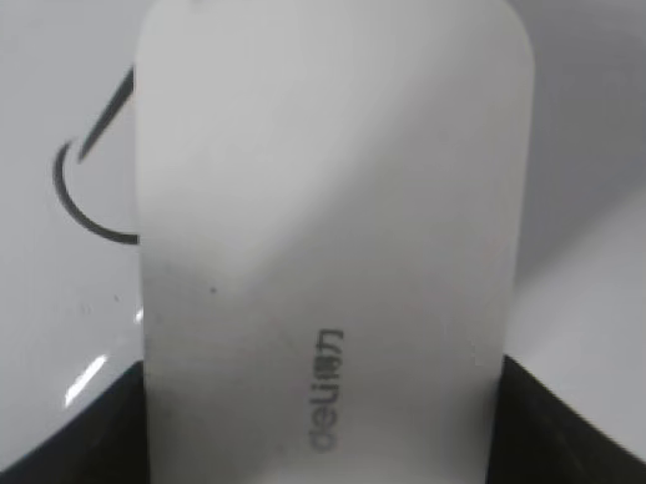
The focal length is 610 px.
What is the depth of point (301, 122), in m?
0.101
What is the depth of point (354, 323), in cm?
10.8
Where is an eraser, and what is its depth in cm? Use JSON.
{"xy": [323, 245], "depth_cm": 10.5}
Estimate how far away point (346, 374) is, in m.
0.110
